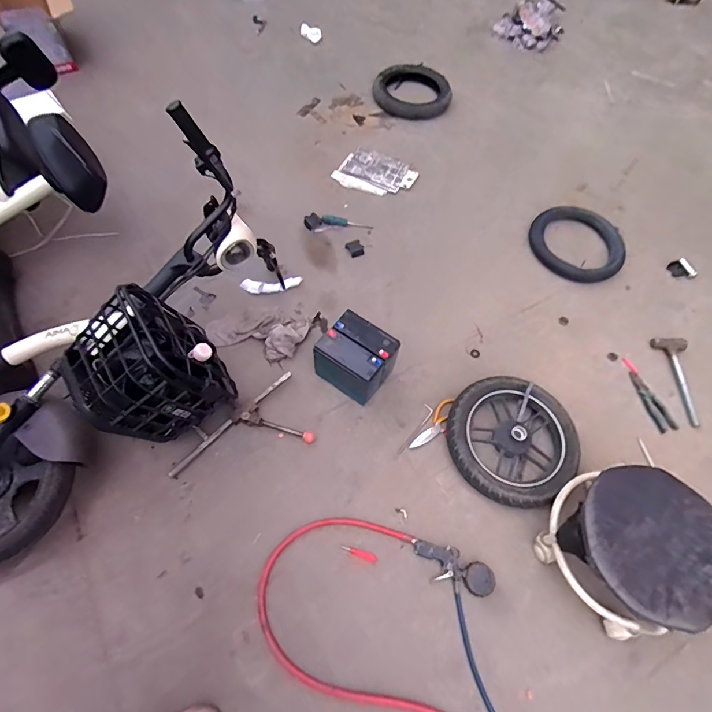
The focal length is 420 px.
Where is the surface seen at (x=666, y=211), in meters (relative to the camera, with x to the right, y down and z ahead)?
(1.206, -0.560, 1.635)

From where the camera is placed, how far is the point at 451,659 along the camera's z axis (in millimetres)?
905

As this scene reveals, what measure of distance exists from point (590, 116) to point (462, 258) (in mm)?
1137

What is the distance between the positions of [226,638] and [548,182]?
6.057ft

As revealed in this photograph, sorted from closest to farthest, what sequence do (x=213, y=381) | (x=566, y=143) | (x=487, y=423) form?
(x=213, y=381), (x=487, y=423), (x=566, y=143)

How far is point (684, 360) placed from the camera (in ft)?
4.309

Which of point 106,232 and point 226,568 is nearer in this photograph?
point 226,568

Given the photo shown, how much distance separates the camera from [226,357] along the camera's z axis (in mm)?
1232

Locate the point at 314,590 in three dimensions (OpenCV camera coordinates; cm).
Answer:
(-9.6, 54.1, 96.9)

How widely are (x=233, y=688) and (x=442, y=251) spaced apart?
132.3cm

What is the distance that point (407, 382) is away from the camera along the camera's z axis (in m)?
1.225

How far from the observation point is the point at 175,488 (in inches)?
40.96

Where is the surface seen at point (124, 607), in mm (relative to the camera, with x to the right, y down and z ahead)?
(-509, 553, 925)

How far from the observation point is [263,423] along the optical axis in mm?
1121

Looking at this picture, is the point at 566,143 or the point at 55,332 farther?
the point at 566,143

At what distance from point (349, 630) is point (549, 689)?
43.9 cm

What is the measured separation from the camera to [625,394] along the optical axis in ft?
4.093

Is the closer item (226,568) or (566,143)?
(226,568)

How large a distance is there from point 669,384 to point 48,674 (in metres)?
1.699

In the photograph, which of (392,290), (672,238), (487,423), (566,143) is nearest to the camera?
(487,423)

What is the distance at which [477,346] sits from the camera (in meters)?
1.298

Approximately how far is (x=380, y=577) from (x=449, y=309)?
79.8 cm

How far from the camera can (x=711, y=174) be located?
5.682ft
